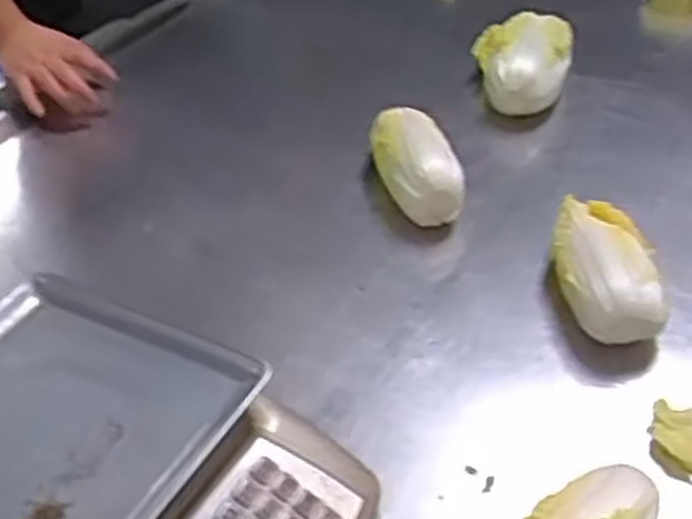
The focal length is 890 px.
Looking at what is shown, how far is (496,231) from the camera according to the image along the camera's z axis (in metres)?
0.93

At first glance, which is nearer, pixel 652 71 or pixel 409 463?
pixel 409 463

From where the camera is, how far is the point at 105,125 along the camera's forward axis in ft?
3.67

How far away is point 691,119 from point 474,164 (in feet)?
0.88

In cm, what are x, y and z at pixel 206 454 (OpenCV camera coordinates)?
(-9.8, 13.8, 62.3)

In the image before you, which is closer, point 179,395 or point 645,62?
point 179,395

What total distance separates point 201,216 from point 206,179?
0.07 meters

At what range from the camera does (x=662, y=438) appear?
2.263ft

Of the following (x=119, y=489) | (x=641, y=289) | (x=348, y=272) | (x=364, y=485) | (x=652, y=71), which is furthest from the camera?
(x=652, y=71)

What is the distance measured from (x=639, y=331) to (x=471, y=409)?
16.0cm

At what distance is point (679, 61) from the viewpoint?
1143 mm

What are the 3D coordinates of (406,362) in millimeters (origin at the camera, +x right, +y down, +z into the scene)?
(54, 92, 788)

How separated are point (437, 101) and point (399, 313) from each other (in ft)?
1.22

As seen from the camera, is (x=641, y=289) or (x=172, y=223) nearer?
(x=641, y=289)

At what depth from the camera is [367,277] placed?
2.906ft

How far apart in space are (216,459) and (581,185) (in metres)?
0.55

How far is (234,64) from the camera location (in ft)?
4.19

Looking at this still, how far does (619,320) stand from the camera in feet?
2.44

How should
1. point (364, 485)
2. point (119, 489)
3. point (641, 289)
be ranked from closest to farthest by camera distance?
point (119, 489)
point (364, 485)
point (641, 289)

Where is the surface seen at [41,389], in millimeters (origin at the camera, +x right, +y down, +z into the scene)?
(-228, 98, 672)

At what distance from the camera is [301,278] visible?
896mm

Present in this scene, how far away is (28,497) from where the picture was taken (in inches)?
23.50

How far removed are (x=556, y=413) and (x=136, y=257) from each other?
1.432 ft
